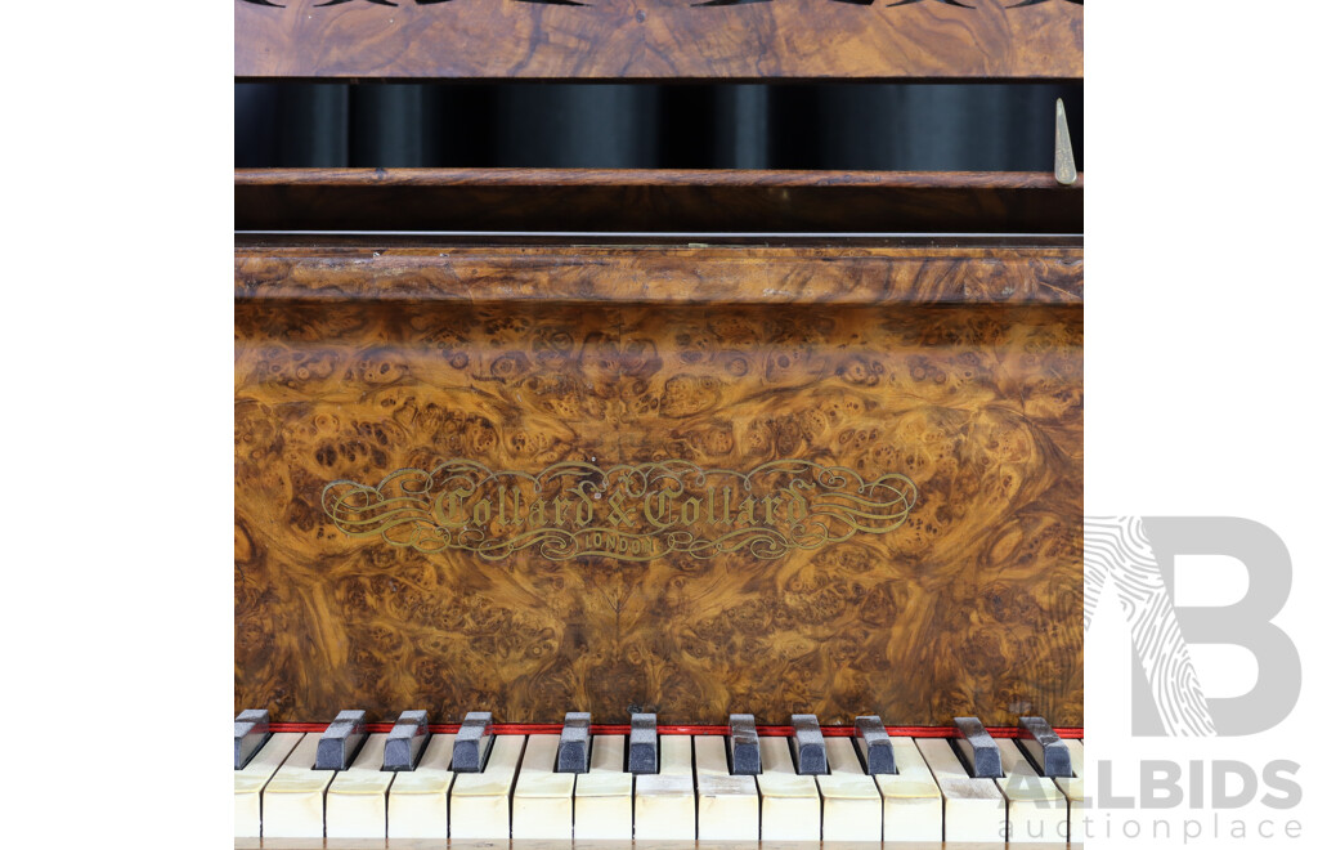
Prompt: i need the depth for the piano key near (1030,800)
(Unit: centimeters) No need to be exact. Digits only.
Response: 53

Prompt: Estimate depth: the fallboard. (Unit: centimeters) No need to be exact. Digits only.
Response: 59

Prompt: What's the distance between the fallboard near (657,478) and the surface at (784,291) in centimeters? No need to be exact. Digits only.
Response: 10

